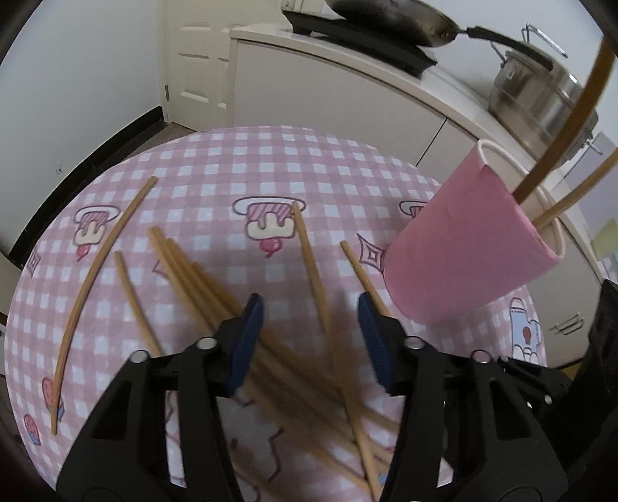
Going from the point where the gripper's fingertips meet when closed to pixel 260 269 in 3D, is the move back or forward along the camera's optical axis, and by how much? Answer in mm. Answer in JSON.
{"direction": "forward", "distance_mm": 19}

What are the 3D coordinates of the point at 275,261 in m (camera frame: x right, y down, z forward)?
(-0.023, 0.015, 0.155)

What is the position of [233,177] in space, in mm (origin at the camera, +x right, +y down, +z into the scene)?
(-63, -50, 185)

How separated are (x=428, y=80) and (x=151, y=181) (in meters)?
0.462

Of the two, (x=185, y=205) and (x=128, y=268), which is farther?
(x=185, y=205)

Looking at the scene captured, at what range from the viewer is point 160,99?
3.664ft

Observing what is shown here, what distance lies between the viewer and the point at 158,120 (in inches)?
48.05

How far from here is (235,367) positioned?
0.072 meters

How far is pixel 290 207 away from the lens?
181 mm

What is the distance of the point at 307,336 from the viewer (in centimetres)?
13.3

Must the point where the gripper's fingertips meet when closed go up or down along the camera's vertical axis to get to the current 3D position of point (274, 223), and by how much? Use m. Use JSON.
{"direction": "up", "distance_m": 0.045}

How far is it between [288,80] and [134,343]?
0.411 m

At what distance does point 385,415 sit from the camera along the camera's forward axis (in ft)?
0.372

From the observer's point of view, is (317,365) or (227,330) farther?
(317,365)

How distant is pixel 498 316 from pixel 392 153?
297mm

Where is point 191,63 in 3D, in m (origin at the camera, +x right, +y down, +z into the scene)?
(-0.617, -0.904, 0.872)

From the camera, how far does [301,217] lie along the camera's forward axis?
6.97 inches

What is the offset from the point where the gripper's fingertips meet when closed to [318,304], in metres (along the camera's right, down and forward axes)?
(0.005, 0.006, 0.014)

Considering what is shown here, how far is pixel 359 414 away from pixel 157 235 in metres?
0.175

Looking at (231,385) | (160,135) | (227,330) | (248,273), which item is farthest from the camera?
(160,135)

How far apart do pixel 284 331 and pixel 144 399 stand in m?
0.092

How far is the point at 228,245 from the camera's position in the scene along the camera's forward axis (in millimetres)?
153

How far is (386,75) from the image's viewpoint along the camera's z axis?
0.896ft

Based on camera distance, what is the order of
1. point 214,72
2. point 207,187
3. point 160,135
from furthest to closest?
point 160,135 > point 214,72 > point 207,187

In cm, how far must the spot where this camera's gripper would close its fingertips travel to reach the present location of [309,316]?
1.6

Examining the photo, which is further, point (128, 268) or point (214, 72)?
point (214, 72)

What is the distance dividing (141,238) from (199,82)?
4.088ft
